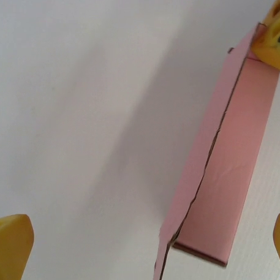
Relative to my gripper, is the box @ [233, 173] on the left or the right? right
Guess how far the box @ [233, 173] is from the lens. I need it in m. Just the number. 0.172
